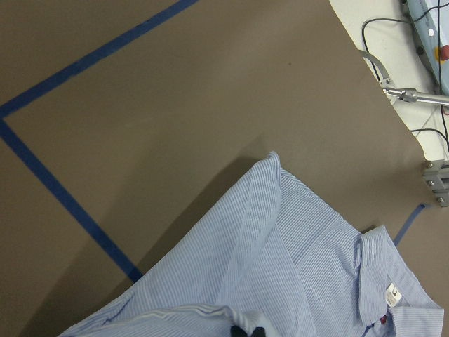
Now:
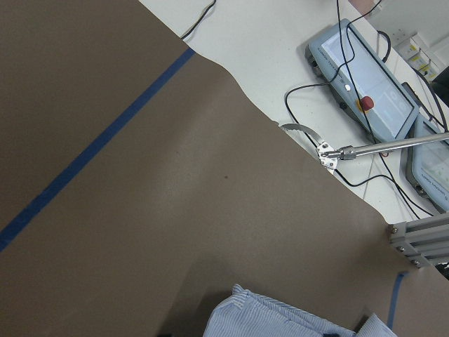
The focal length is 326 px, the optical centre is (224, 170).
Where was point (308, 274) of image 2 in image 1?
[337, 170]
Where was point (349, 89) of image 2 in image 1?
[431, 34]
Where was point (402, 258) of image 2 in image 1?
[429, 193]
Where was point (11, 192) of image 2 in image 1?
[118, 13]
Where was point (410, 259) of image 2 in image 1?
[436, 196]
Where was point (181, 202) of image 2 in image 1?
[246, 70]
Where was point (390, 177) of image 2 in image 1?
[444, 135]
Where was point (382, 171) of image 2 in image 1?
[438, 127]
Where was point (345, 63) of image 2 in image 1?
[437, 7]
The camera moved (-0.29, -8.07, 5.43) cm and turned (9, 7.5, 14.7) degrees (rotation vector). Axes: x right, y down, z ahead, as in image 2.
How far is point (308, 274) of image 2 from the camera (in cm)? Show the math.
Same point in image 1: (337, 170)
Lens distortion: small
With the camera's turn undone = (337, 170) rotated by (-9, -7.5, -14.7) degrees = (295, 198)
Parallax in y = 198 - 274 = -76 px
Pixels from centre = 198 - 170 = 28 px
Depth = (focal length * move down - pixels from centre * move ahead) / parallax = (326 * (-8.07) - 28 * 5.43) / (-76) = (-2630.82 - 152.04) / (-76) = -2782.86 / (-76) = 36.6 cm
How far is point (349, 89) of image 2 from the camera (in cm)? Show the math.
Same point in image 1: (431, 34)
Lens distortion: small
With the camera's turn undone = (431, 34) rotated by (-9, -7.5, -14.7) degrees = (337, 60)
Parallax in y = 60 - 89 = -29 px
Pixels from centre = 60 - 170 = -110 px
Depth = (focal length * move down - pixels from centre * move ahead) / parallax = (326 * (-8.07) - (-110) * 5.43) / (-29) = (-2630.82 - (-597.3)) / (-29) = -2033.52 / (-29) = 70.1 cm
